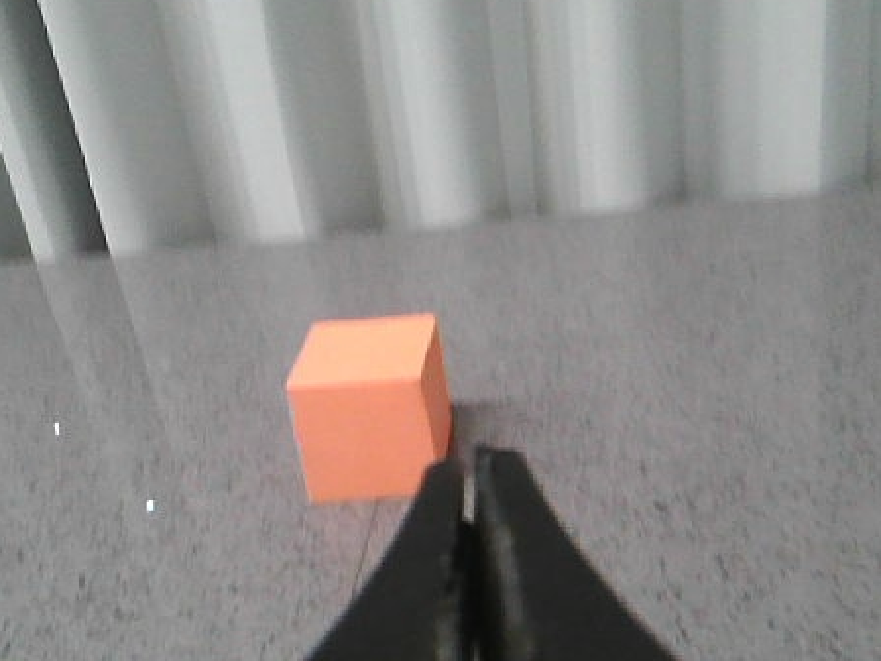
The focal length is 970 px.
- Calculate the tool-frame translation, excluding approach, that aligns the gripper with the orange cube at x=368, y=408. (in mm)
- In the tool frame, pointing the fingers straight at the orange cube at x=368, y=408 calls for a shift of 44 mm to the left and 135 mm down.
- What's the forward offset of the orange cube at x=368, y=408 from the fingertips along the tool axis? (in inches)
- The forward offset of the orange cube at x=368, y=408 from the gripper's fingertips along the gripper's pointing direction is 10.7 in.
